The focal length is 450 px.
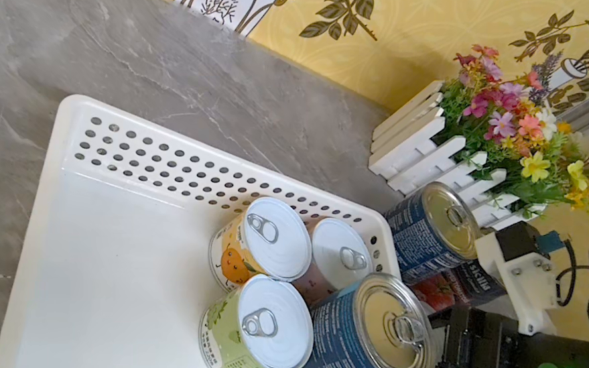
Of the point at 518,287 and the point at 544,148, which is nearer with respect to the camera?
the point at 518,287

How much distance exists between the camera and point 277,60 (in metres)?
0.672

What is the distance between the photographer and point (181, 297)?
0.385 metres

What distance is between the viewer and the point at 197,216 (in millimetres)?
435

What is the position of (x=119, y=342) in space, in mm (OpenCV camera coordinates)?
(-139, 118, 331)

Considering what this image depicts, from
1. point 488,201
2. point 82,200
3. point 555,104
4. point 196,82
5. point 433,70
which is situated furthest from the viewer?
point 555,104

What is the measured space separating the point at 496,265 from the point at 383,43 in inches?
15.90

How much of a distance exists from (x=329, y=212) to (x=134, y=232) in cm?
19.3

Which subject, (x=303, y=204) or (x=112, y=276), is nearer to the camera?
(x=112, y=276)

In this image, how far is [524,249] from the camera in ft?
1.417

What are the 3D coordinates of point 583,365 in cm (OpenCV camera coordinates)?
(19.7, 12.1, 36.3)

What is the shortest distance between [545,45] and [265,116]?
18.66 inches

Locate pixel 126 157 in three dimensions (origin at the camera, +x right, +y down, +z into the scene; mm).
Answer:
(-143, -21, 361)

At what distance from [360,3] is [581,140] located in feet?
1.038

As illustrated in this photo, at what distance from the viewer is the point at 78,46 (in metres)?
0.444

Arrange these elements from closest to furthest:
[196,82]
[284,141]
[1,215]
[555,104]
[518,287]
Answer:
[1,215], [518,287], [196,82], [284,141], [555,104]

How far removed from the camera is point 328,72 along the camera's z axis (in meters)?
0.747

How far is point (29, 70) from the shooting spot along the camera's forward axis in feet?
1.279

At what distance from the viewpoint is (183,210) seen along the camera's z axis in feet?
1.404

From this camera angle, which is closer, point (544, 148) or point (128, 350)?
point (128, 350)

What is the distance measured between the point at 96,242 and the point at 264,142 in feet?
0.869

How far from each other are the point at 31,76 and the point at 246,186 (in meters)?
0.227

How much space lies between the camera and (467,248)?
514 millimetres
